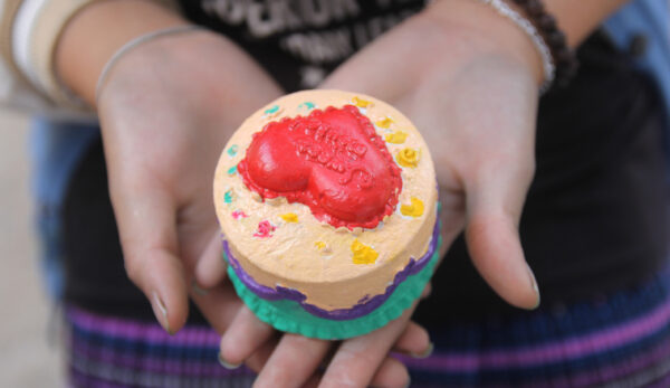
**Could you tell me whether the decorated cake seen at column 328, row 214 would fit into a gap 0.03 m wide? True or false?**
false

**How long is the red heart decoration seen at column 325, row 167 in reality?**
0.052 m

